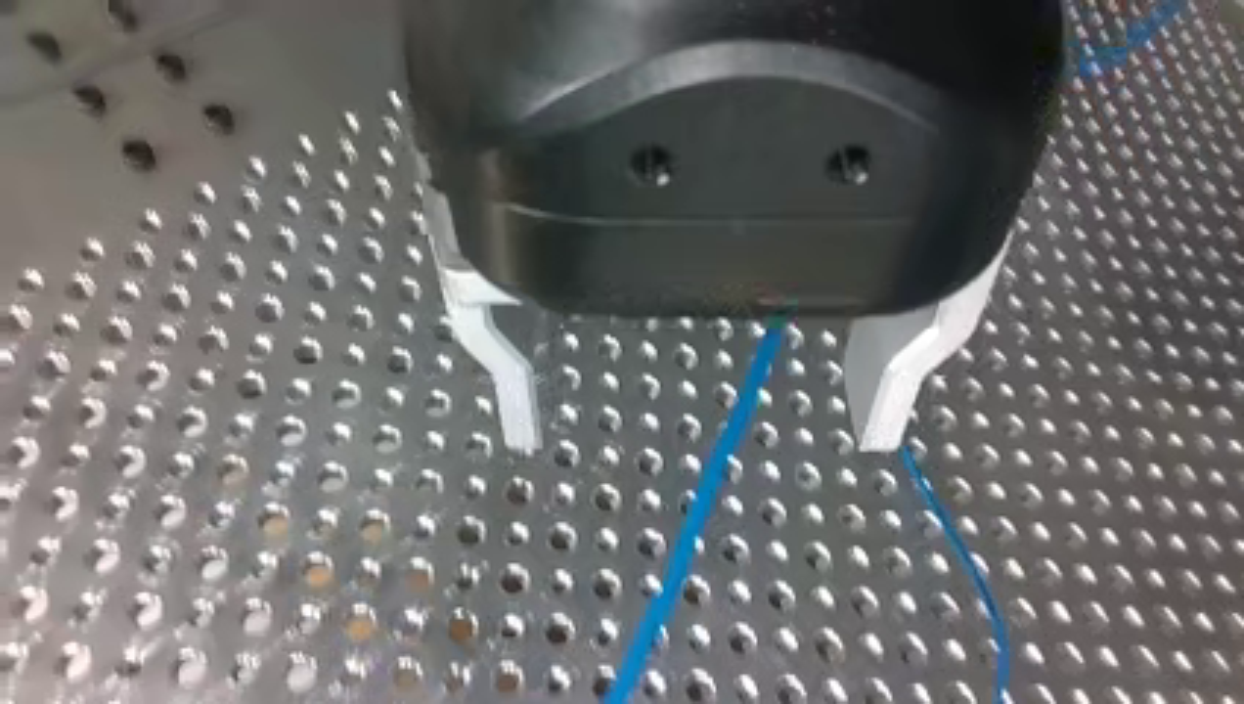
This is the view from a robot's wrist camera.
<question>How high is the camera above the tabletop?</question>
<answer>It's 265 millimetres up.</answer>
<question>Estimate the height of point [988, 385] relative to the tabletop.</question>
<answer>Its height is 0 millimetres.</answer>
